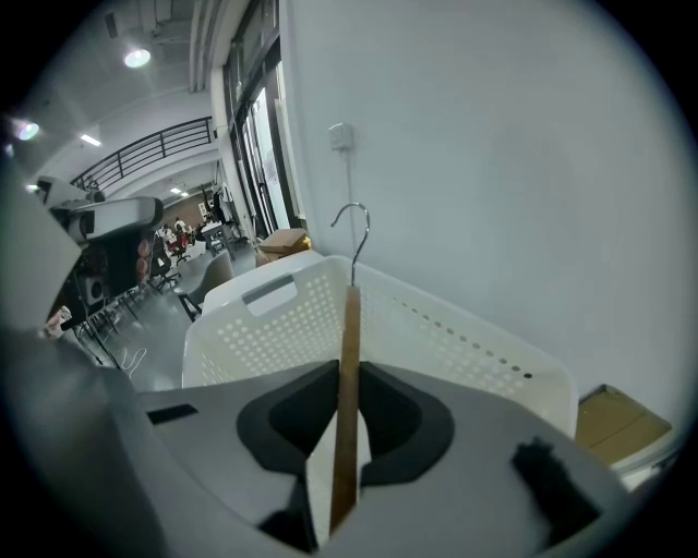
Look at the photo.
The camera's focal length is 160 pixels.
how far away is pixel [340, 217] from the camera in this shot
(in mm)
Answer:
720 millimeters.
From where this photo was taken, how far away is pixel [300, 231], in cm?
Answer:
Depth: 100.8 centimeters.
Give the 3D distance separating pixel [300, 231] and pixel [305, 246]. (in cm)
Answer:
Roughly 10.6 centimeters.
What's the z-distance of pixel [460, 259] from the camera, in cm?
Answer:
Maybe 40.9 centimeters.
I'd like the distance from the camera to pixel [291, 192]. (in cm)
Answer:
Estimated at 163.1 centimeters.
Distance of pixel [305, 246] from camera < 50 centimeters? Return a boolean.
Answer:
False
